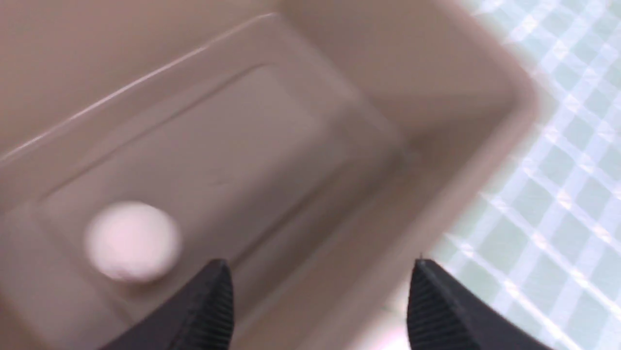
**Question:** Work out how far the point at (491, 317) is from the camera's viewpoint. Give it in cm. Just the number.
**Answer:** 8.5

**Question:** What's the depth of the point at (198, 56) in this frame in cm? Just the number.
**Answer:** 30.3

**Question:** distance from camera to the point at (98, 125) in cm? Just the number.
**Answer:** 26.3

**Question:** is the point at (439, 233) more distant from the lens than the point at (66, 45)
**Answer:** No

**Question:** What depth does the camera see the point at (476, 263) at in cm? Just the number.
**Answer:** 29.2

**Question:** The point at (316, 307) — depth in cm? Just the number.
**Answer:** 18.6

